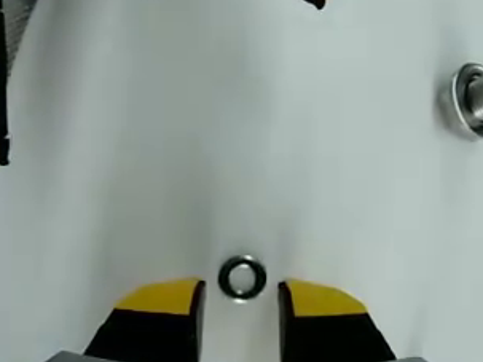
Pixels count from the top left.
Q: how wide the small washer at (243, 279) is in centimetres? A rough figure will do. Return JSON.
A: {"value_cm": 2}
Q: Estimate how far from the lens the small washer at (243, 279) is. Report lengths in centimetres. A rough figure will do. Return JSON.
A: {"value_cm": 13}
